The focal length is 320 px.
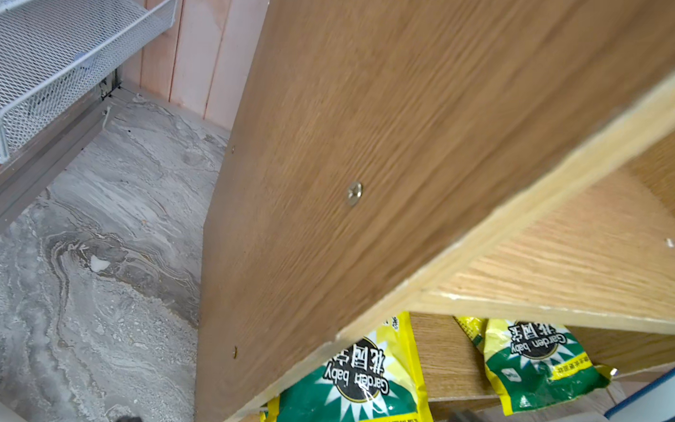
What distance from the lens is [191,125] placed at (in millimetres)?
542

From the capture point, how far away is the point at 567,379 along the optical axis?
0.895ft

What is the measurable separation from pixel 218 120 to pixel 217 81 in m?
0.068

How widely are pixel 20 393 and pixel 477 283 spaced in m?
0.372

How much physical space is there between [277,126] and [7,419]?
0.876 feet

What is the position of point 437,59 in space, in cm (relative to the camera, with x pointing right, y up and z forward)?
(2.6, 3.8, 9.6)

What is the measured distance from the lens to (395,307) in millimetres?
97

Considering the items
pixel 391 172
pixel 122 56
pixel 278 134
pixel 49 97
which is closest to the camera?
pixel 391 172

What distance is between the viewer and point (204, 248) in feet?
1.324

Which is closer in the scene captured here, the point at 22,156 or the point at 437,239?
the point at 437,239

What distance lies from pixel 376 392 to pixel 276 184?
131mm

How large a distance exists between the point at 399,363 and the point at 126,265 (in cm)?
32.7

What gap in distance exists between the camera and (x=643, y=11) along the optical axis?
0.057 meters

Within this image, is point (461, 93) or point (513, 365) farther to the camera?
point (513, 365)

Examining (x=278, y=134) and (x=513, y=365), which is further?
(x=513, y=365)

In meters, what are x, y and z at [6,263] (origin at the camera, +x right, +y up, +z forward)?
(-0.345, -0.050, 0.288)

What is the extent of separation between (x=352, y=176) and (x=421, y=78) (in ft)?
0.123

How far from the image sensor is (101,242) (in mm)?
350

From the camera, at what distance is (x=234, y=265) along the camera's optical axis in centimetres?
24.5

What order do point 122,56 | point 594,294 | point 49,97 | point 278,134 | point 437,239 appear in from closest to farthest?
1. point 437,239
2. point 594,294
3. point 278,134
4. point 49,97
5. point 122,56

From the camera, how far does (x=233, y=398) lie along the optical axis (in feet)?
0.631

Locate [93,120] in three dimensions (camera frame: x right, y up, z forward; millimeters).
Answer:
(-366, 127, 449)

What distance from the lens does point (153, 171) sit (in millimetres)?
447
